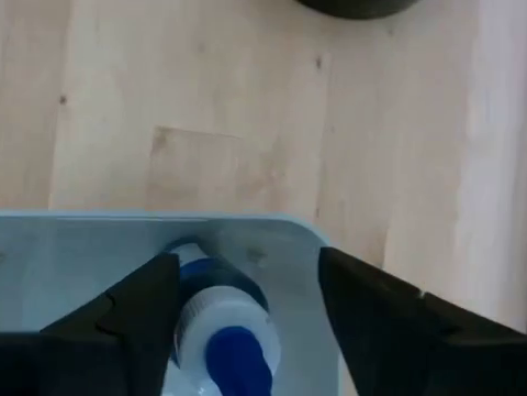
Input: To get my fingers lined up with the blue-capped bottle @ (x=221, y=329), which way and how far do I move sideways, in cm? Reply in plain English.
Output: The sideways correction needed to align the end effector with the blue-capped bottle @ (x=221, y=329) is 0.9 cm to the left.
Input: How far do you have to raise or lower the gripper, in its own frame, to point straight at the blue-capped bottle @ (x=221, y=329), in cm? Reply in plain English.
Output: For the arm to point straight at the blue-capped bottle @ (x=221, y=329), its up/down shift in the gripper's own frame is 0.7 cm down.
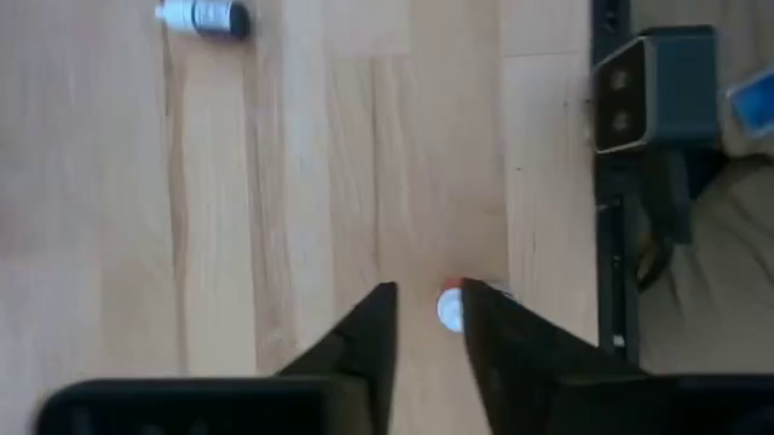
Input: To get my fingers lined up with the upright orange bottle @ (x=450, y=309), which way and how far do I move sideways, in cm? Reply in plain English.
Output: The sideways correction needed to align the end effector with the upright orange bottle @ (x=450, y=309) is 1.6 cm to the right.
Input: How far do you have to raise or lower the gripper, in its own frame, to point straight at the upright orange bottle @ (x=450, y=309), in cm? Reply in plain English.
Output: For the arm to point straight at the upright orange bottle @ (x=450, y=309), its up/down shift in the gripper's own frame is 4.0 cm down.
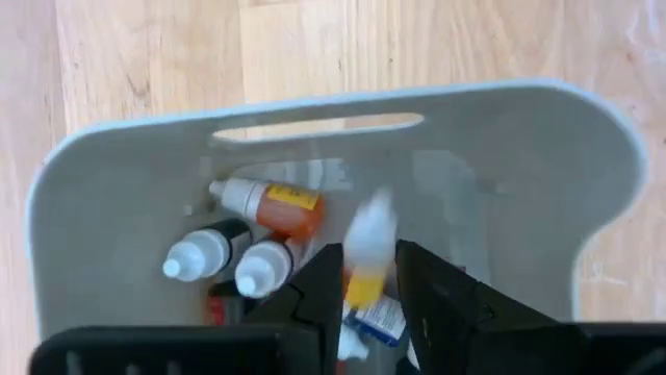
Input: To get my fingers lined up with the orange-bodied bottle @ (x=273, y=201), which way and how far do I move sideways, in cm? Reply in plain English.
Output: The sideways correction needed to align the end effector with the orange-bodied bottle @ (x=273, y=201) is 3.4 cm to the left.
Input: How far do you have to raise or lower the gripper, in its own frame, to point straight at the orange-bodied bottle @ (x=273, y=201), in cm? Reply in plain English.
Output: For the arm to point straight at the orange-bodied bottle @ (x=273, y=201), its up/down shift in the gripper's own frame is 0.7 cm up.
